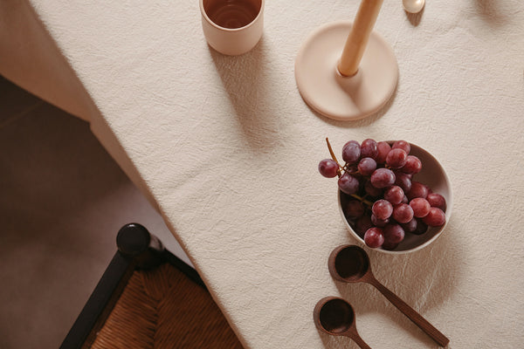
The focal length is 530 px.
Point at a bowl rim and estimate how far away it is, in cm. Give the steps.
Pixel: (440, 228)
Opposite edges: (358, 241), (451, 184)
Apparent size = sqrt((451 - 358)^2 + (241 - 184)^2) = 109 px
Physical size ≈ 12.0 cm
Depth = focal length * physical size / apparent size = 530 * 12.0 / 109 = 58.3 cm
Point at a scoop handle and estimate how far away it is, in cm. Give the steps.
Pixel: (410, 313)
Opposite edges: (369, 277), (446, 344)
Apparent size = sqrt((446 - 369)^2 + (344 - 277)^2) = 102 px
Physical size ≈ 11.9 cm
Depth = focal length * physical size / apparent size = 530 * 11.9 / 102 = 61.8 cm
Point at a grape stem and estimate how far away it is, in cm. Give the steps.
Pixel: (334, 158)
Opposite edges: (326, 137), (341, 175)
Apparent size = sqrt((341 - 326)^2 + (175 - 137)^2) = 41 px
Physical size ≈ 4.4 cm
Depth = focal length * physical size / apparent size = 530 * 4.4 / 41 = 56.9 cm
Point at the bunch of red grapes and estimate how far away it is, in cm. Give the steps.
Pixel: (383, 192)
Opposite edges: (326, 139), (424, 232)
Apparent size = sqrt((424 - 326)^2 + (232 - 139)^2) = 135 px
Physical size ≈ 14.4 cm
Depth = focal length * physical size / apparent size = 530 * 14.4 / 135 = 56.5 cm
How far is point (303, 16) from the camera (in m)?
0.679
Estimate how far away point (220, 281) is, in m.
0.629
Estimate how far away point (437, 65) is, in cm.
67.6
